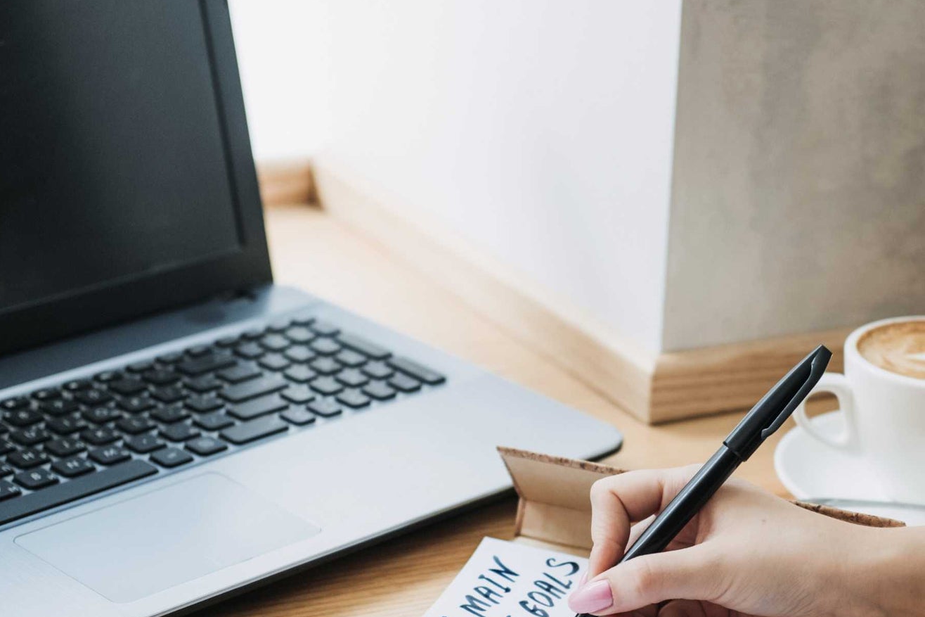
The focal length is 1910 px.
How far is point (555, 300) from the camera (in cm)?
92.1
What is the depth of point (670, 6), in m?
0.765
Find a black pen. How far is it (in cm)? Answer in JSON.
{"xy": [722, 465], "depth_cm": 64.8}
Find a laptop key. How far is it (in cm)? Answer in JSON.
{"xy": [60, 495], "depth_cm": 72.6}
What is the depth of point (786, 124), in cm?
80.4
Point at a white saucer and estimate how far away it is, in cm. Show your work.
Position in the image: (825, 467)
Edges: (777, 446), (891, 497)
Size in the image = √((891 - 777)² + (497 - 446)²) = 125 px
Physical size ≈ 5.0 cm
Depth = focal length · physical size / size in the image = 1910 · 5.0 / 125 = 76.4 cm
